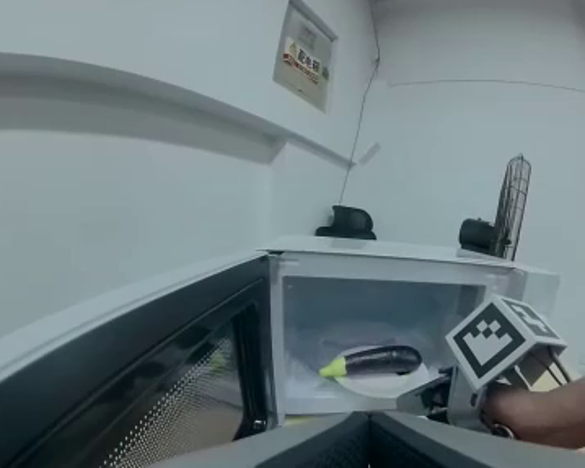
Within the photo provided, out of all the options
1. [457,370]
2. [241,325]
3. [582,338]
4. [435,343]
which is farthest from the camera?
[582,338]

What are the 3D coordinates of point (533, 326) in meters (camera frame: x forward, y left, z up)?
(0.126, -0.192, -0.067)

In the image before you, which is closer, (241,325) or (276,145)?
(241,325)

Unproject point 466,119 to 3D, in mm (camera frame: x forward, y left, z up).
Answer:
(1377, -1092, 844)

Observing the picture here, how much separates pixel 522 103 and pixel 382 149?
1031mm

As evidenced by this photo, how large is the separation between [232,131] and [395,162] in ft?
3.601

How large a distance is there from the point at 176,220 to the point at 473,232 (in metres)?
1.300

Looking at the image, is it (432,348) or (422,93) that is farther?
(422,93)

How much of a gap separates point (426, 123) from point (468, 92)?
376 millimetres

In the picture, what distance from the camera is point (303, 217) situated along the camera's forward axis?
1520 mm

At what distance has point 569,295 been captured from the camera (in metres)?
0.886

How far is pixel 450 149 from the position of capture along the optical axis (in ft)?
4.726

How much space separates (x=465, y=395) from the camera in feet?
0.456

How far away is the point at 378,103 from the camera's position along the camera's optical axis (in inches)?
69.32

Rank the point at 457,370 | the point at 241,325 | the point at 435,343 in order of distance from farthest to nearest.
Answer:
the point at 435,343 → the point at 241,325 → the point at 457,370

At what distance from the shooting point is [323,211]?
1640 mm

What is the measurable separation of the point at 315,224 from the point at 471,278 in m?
1.341

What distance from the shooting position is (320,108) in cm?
145.1

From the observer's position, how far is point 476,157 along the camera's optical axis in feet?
4.371

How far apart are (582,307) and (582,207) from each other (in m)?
0.665

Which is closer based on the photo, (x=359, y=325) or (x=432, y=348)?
(x=432, y=348)

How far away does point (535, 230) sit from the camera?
1.077m

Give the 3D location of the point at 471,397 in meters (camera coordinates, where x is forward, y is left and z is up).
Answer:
(0.132, -0.139, -0.129)
